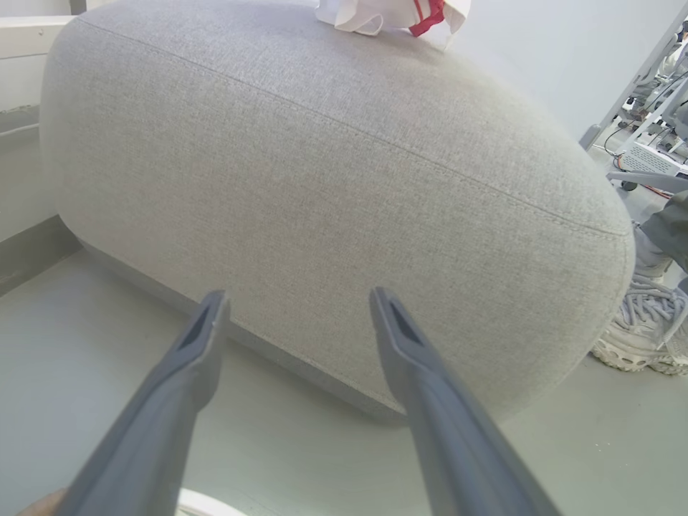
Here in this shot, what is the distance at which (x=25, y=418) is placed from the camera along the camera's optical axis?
1.004 ft

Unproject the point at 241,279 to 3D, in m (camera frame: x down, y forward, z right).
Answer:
(0.019, 0.306, -0.091)

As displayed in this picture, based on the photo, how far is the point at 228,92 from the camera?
0.247 metres

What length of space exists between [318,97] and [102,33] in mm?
197

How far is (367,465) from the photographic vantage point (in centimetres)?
39.8

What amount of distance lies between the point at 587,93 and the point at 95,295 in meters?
1.596

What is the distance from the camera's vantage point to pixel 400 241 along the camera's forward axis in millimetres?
250

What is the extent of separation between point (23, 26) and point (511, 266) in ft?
2.107

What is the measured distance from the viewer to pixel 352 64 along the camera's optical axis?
0.274 m

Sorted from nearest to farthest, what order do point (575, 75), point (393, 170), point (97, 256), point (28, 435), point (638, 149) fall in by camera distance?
point (393, 170) → point (28, 435) → point (97, 256) → point (575, 75) → point (638, 149)

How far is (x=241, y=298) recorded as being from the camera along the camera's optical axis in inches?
12.68

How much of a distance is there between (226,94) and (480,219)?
200mm

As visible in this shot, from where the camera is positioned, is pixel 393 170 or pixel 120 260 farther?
pixel 120 260

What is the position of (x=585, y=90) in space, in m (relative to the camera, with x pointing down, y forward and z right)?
(-0.594, 1.283, 0.852)

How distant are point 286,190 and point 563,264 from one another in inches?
7.62

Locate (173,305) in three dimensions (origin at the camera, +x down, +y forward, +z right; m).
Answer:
(0.060, 0.422, -0.214)

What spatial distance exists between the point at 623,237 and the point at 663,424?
1.855 feet

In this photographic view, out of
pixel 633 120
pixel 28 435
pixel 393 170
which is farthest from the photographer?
pixel 633 120

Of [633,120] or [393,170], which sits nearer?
[393,170]

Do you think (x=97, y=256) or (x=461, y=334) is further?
(x=97, y=256)

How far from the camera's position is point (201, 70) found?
0.821 ft

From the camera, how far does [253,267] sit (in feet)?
0.964

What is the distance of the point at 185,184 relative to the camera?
0.897ft
